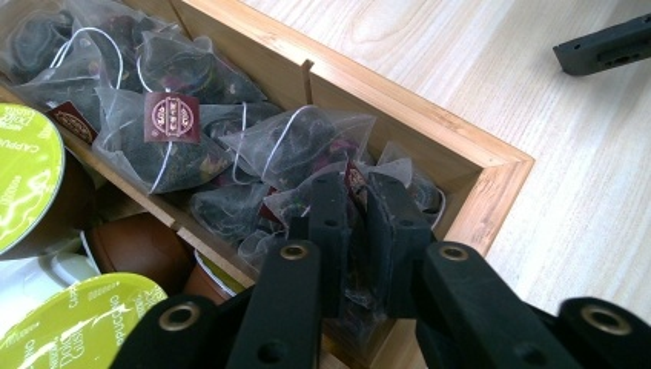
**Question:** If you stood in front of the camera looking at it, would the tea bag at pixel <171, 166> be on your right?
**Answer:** yes

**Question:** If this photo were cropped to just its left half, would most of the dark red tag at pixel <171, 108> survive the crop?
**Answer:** yes

